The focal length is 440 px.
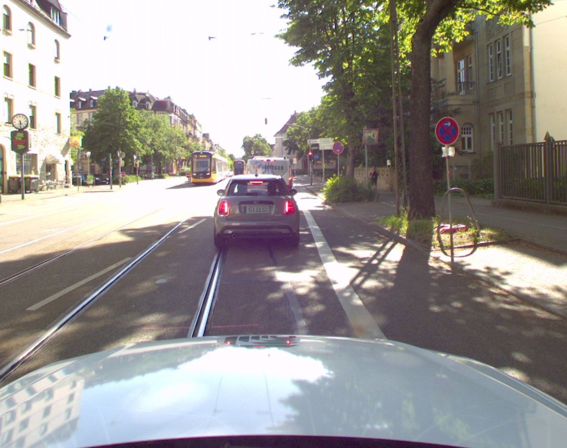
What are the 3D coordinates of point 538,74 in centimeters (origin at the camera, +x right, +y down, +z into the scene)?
(1288, -758, 2255)

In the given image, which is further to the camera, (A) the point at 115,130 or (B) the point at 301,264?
(A) the point at 115,130

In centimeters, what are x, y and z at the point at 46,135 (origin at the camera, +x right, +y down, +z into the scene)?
(-2109, -771, 3707)

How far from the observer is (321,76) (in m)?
18.3

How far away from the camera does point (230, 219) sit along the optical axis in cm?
839

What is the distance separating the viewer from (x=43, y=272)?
267 inches

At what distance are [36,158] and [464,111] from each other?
33024 millimetres

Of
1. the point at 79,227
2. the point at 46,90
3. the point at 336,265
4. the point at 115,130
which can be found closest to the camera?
the point at 336,265

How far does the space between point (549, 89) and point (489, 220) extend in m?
15.3

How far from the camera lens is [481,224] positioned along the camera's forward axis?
10573 mm

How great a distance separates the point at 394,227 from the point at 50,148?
120 ft

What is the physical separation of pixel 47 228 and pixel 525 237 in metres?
11.8

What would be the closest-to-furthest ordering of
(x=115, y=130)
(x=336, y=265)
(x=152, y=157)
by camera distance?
(x=336, y=265), (x=115, y=130), (x=152, y=157)

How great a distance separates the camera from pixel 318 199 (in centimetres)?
2402

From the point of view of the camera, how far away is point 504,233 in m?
9.42

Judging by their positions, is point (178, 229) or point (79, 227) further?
point (79, 227)

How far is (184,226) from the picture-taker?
12042mm

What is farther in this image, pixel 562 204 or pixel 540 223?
pixel 562 204

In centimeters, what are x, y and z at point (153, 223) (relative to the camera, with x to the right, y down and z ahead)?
(-391, -5, 1294)

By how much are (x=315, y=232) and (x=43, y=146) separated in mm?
34181

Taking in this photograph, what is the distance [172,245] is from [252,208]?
196cm

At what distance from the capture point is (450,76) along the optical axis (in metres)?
26.8

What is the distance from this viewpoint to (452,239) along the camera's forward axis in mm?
9326
